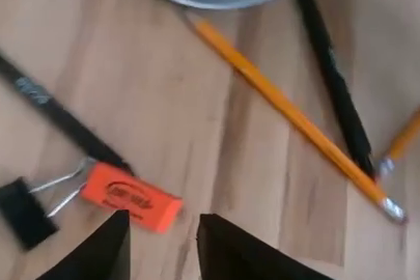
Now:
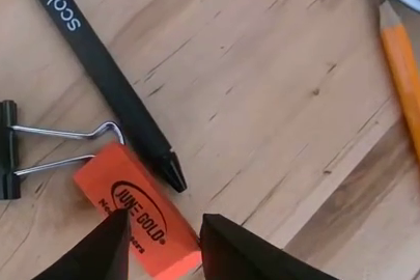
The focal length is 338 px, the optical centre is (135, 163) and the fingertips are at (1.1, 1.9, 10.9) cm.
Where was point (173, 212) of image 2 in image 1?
[147, 186]
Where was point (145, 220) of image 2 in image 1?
[134, 198]
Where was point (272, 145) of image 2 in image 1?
[175, 121]
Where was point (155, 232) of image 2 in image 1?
[143, 203]
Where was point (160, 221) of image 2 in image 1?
[143, 195]
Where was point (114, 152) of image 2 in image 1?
[97, 170]
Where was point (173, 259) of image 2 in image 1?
[162, 213]
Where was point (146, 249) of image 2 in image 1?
[143, 216]
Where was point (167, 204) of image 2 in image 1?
[142, 184]
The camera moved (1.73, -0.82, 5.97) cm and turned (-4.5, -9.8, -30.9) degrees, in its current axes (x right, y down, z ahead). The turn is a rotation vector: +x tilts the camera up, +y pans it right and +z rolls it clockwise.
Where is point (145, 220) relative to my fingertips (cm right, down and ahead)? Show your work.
In image 1: (134, 198)
Lens distortion: small
With the camera's turn undone = (134, 198) rotated by (4.5, 9.8, 30.9) degrees = (178, 183)
Parallax in y = 183 − 220 = -37 px
Pixels from centre = 183 − 163 = 20 px
Depth = (focal length × move down − pixels from centre × move ahead) / parallax = (338 × (-0.82) − 20 × 5.97) / (-37) = (-277.16 − 119.4) / (-37) = -396.56 / (-37) = 10.7 cm
Right of the camera = (x − centre x) × depth / focal length = (145 − 135) × 10.7 / 338 = 0.3 cm
Down from the camera = (y − centre y) × depth / focal length = (220 − 163) × 10.7 / 338 = 1.8 cm
Offset = (right, down, depth) − fingertips = (0.3, 1.8, 10.7) − (1.1, 1.9, 10.9) = (-0.8, -0.1, -0.2) cm
Would the fingertips close on that exact spot? yes
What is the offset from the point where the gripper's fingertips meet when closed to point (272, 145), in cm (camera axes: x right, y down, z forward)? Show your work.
In image 1: (175, 121)
Lens distortion: small
With the camera's turn undone = (175, 121) rotated by (4.5, 9.8, 30.9) degrees = (258, 137)
Parallax in x = 258 − 272 = -14 px
Pixels from centre = 258 − 135 = 123 px
Depth = (focal length × move right − pixels from centre × move ahead) / parallax = (338 × 1.73 − 123 × 5.97) / (-14) = (584.74 − 734.31) / (-14) = -149.57 / (-14) = 10.7 cm
Right of the camera = (x − centre x) × depth / focal length = (272 − 135) × 10.7 / 338 = 4.3 cm
Down from the camera = (y − centre y) × depth / focal length = (145 − 163) × 10.7 / 338 = -0.6 cm
Offset = (right, down, depth) − fingertips = (4.3, -0.6, 10.7) − (1.1, 1.9, 10.9) = (3.2, -2.5, -0.2) cm
Would the fingertips close on that exact spot? no
